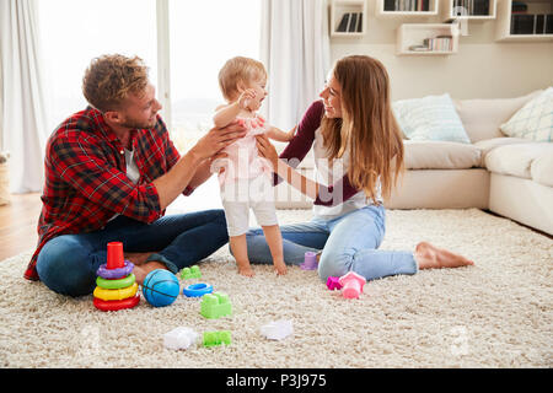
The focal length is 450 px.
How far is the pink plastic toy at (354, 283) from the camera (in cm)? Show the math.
Edge pixels: (352, 271), (352, 298)
Actual size ≈ 8.8 cm
Size in pixels = 298 - 271 = 27 px
Distance from the camera = focal length × actual size / size in pixels = 450 × 8.8 / 27 = 146.7 cm
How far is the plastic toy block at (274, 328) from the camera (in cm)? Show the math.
Edge pixels: (260, 334), (293, 325)
Actual size ≈ 8.9 cm
Size in pixels = √((293 - 260)² + (334 - 325)²) = 34 px
Distance from the camera = focal length × actual size / size in pixels = 450 × 8.9 / 34 = 117.8 cm
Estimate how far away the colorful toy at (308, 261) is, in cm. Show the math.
Edge pixels: (309, 251), (309, 270)
Actual size ≈ 7.3 cm
Size in pixels = 270 - 251 = 19 px
Distance from the camera = focal length × actual size / size in pixels = 450 × 7.3 / 19 = 172.9 cm
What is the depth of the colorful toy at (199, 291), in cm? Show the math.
Edge pixels: (182, 290), (213, 290)
Actual size ≈ 10.2 cm
Size in pixels = 213 - 182 = 31 px
Distance from the camera = focal length × actual size / size in pixels = 450 × 10.2 / 31 = 148.1 cm
